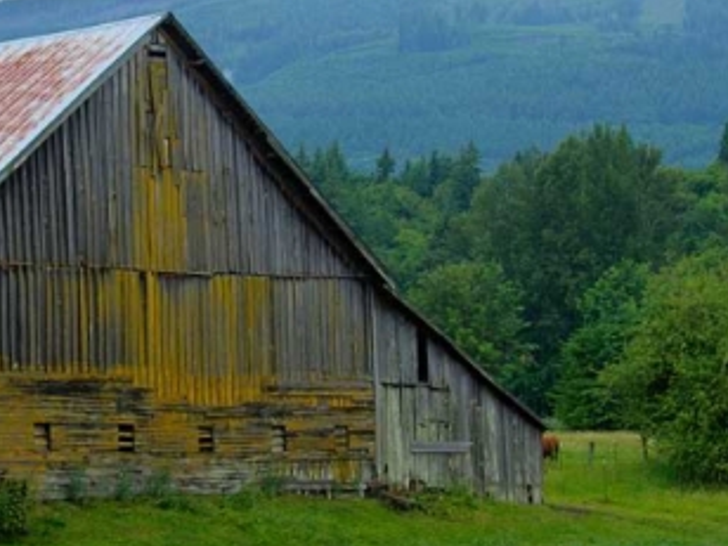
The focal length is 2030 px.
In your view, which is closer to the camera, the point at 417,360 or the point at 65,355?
the point at 65,355

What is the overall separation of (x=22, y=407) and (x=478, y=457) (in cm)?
1303

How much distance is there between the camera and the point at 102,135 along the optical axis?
135ft

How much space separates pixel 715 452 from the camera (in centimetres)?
5504

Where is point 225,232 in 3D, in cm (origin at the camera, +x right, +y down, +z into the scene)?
(-297, -86, 4358)

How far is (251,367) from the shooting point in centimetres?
4386

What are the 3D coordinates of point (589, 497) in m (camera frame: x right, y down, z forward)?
(5.85, 5.84, 53.60)

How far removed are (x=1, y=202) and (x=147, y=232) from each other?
3.94 m

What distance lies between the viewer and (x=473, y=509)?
45.4 meters

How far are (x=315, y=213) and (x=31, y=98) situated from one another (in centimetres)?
741

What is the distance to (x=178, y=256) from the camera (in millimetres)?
42397

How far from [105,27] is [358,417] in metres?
10.5

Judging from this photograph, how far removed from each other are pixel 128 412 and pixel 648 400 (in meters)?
21.7

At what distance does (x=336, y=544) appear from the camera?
38632 mm

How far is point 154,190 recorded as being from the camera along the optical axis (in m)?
42.1

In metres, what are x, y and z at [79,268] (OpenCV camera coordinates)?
(-5.68, -0.09, 40.36)

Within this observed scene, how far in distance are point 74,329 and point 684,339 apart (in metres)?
22.2

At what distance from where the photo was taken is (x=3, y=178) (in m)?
38.5

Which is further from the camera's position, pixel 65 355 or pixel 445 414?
pixel 445 414

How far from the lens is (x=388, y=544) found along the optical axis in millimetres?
38826
